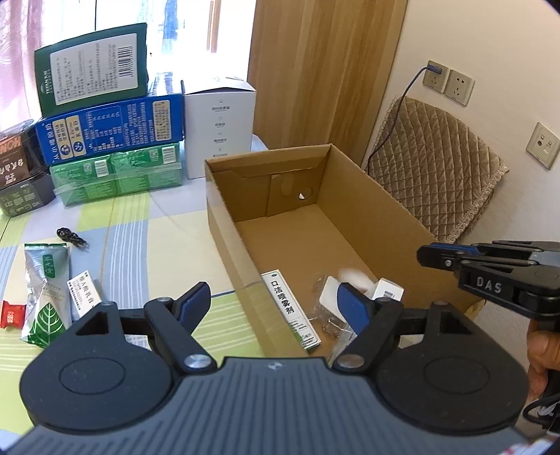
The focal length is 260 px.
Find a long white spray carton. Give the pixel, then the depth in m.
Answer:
(292, 310), 0.300 m

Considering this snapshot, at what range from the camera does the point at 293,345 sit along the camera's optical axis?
0.18 metres

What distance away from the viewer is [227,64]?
686 millimetres

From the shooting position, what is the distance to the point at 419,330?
0.08 meters

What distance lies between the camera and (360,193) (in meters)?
0.38

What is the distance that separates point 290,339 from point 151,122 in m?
0.39

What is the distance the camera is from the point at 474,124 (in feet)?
1.69

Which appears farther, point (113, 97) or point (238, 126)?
point (238, 126)

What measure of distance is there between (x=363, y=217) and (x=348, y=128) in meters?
0.56

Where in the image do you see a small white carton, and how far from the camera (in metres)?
[84, 294], 0.268 metres

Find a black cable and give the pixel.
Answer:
(72, 238)

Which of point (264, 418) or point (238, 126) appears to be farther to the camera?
point (238, 126)

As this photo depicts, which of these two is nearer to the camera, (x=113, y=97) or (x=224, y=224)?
(x=224, y=224)

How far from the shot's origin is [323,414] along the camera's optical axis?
0.04 meters

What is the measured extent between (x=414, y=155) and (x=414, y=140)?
0.04m

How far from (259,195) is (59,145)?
374mm

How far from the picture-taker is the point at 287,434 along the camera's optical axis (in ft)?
0.12

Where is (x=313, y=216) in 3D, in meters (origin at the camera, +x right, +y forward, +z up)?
(0.069, 0.471, 0.014)

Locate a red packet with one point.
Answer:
[11, 313]

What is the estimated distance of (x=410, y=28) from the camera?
0.58 m

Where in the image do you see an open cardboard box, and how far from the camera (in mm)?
(364, 196), 374 mm

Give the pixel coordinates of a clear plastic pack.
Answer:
(329, 308)

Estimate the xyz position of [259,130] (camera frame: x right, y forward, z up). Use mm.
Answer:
(-45, 699, 264)
